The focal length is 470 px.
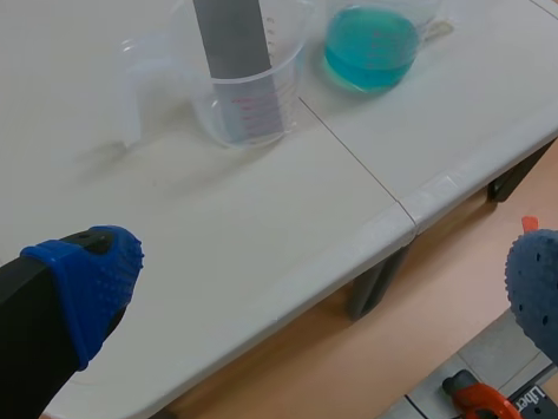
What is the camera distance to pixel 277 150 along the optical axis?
1.190 feet

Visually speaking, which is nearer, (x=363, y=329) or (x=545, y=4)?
(x=545, y=4)

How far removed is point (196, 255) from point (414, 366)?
0.318 meters

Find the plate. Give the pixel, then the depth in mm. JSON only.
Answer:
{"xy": [222, 6], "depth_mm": 320}

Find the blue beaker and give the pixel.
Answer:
(373, 37)

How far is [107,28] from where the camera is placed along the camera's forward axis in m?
0.432

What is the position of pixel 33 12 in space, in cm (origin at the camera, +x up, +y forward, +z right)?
(18.5, 44.2, -23.0)

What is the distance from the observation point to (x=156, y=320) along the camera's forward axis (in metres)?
0.297

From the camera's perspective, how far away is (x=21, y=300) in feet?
0.244

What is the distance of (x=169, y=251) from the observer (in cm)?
32.0

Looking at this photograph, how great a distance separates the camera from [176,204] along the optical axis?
1.110ft

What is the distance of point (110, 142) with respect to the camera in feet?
1.199

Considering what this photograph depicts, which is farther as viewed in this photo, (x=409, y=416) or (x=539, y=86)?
(x=409, y=416)

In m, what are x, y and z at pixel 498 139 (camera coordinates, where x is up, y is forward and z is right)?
(0.055, 0.370, 0.175)

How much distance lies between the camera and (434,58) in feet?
1.354

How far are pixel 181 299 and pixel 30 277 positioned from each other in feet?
0.765

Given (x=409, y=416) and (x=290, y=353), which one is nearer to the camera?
(x=290, y=353)

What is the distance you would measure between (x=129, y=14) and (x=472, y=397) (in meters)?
0.516

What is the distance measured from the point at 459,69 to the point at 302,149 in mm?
164
